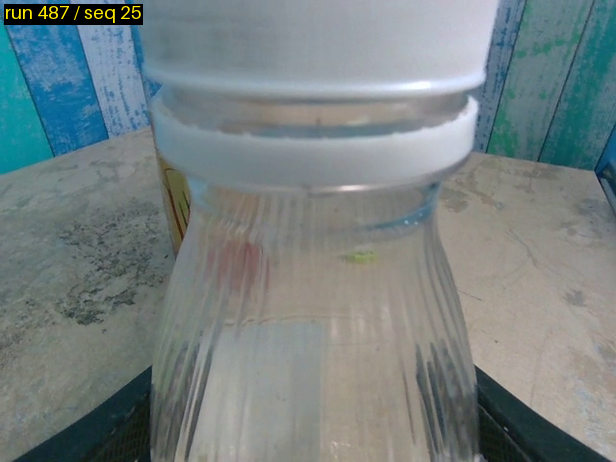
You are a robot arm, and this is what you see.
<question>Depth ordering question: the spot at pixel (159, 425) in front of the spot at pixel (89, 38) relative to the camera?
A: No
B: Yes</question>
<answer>B</answer>
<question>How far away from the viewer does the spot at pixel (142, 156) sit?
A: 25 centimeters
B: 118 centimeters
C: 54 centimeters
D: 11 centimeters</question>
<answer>C</answer>
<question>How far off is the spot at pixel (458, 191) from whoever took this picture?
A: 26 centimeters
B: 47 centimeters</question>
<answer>B</answer>
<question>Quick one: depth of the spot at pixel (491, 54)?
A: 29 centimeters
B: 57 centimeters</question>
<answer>B</answer>
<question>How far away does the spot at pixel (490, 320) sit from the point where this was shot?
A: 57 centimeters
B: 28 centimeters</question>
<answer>B</answer>
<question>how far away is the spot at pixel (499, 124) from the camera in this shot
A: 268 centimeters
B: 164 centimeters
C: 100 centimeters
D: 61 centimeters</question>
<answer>D</answer>
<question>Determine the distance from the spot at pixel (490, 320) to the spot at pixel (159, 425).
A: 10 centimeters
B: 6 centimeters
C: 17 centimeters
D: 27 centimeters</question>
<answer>D</answer>
